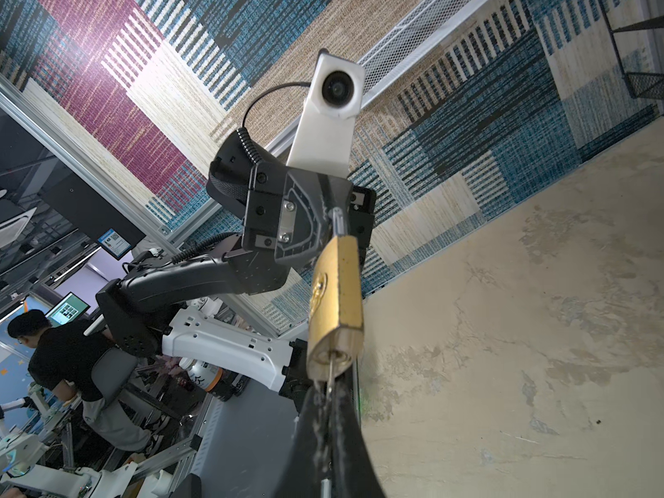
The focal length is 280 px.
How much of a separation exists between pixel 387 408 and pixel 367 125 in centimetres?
50.3

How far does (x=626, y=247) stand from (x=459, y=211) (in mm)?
305

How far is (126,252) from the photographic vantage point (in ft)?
2.690

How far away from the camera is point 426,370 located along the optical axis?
1.520ft

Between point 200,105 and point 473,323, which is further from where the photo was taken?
point 200,105

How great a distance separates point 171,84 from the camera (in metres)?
0.552

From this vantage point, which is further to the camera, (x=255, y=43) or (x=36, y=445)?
(x=36, y=445)

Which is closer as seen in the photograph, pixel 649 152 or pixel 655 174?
pixel 655 174

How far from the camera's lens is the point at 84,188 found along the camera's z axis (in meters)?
0.711

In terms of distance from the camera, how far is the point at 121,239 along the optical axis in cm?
79.7

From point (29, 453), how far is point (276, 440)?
66.7cm

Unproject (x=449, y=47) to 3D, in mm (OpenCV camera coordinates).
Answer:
(217, -348, 517)

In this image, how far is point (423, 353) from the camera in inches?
19.30

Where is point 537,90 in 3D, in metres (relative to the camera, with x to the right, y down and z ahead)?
(0.396, -0.286, 0.544)

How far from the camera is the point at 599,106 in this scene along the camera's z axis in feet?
1.818

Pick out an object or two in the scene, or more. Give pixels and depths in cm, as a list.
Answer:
- brass padlock (336, 301): 9.5 cm
- key (330, 372): 10.0 cm

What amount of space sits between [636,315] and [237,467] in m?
0.708

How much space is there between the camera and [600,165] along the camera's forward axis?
1.684 feet
